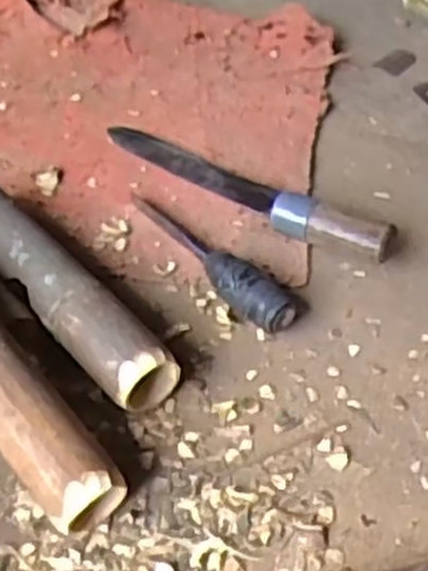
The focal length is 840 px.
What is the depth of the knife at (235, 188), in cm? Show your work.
Edges: (113, 143), (389, 248)
True size parallel to the image plane: about 27.9 cm
Apparent size = sqrt((389 - 113)^2 + (248 - 143)^2) = 295 px
Distance = focal length * true size / apparent size = 840 * 27.9 / 295 = 79.4 cm
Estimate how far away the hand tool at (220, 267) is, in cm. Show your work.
Edges: (132, 199), (302, 312)
True size parallel to the image plane: about 17.8 cm
Apparent size = sqrt((302 - 132)^2 + (312 - 199)^2) = 204 px
Distance = focal length * true size / apparent size = 840 * 17.8 / 204 = 73.3 cm
